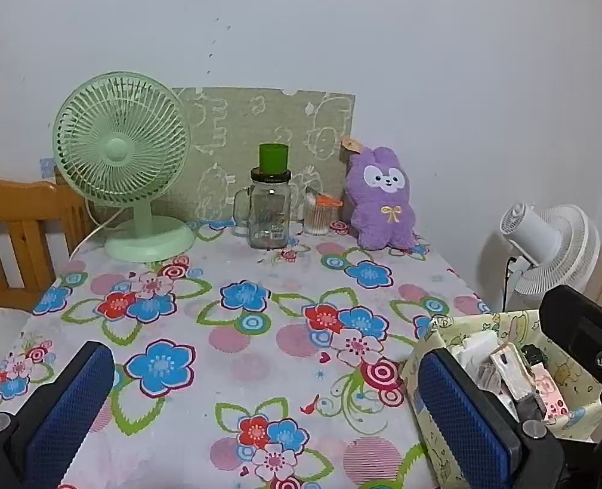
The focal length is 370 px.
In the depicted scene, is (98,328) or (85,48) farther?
(85,48)

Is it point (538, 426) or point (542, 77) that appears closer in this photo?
point (538, 426)

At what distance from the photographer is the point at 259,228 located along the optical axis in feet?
2.182

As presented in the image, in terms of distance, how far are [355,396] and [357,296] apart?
20.4 cm

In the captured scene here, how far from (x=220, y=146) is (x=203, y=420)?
552 millimetres

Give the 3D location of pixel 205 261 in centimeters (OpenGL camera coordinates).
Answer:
(-16.5, -3.0, -62.3)

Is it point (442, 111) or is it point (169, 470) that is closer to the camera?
point (169, 470)

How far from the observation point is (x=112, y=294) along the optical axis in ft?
1.647

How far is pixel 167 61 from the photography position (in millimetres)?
626

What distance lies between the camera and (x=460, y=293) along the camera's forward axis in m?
0.587

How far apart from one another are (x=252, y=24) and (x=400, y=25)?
318mm

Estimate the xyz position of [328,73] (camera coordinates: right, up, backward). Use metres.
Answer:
(0.062, 0.351, -0.698)

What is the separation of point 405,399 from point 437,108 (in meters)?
0.655

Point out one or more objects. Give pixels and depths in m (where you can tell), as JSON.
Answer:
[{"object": "purple plush bunny", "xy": [381, 200], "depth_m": 0.705}, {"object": "green desk fan", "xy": [123, 164], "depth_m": 0.480}, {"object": "flowered table", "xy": [261, 361], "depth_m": 0.419}, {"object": "glass jar", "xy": [269, 211]}]

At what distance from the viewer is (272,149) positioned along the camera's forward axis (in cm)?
61.9

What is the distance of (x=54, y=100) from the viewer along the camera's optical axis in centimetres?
59.8

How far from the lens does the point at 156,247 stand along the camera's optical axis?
61.7 cm

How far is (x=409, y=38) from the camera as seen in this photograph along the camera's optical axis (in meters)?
0.689
